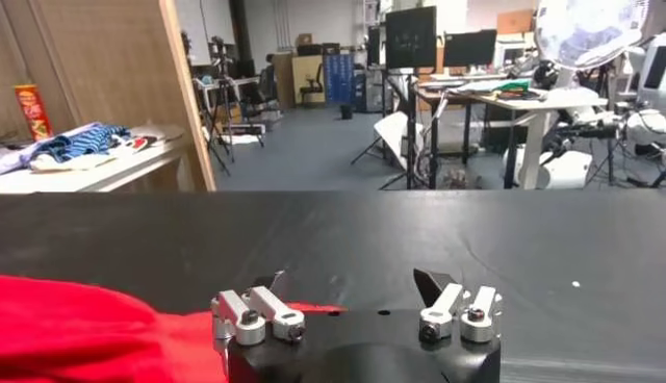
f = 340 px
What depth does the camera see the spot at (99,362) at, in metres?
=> approximately 0.254 metres
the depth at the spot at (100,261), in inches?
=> approximately 17.4 inches
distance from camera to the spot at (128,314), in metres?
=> approximately 0.301 metres
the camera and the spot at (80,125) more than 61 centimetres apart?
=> yes
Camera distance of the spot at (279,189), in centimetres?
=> approximately 294.6 centimetres
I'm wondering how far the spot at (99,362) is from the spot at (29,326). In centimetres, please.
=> approximately 8.5 centimetres
